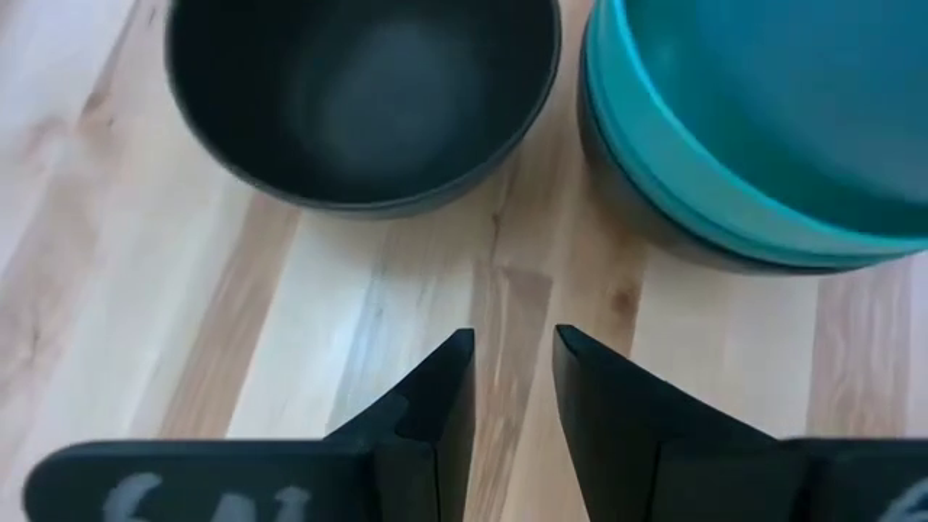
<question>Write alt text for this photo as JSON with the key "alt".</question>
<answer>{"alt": "Dark gripper jaws in front of a black bowl and a stack of teal and dark bowls on a light wooden surface"}</answer>
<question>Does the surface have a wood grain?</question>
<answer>Yes, the surface shows a visible wood grain.</answer>
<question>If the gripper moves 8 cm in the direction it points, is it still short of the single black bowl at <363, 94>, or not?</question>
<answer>Yes.</answer>
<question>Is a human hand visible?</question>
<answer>No, there is no human hand in view.</answer>
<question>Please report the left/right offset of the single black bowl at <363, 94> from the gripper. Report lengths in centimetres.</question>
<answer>6.4 cm left.</answer>
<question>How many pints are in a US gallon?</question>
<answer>There are 8 US pints in a US gallon.</answer>
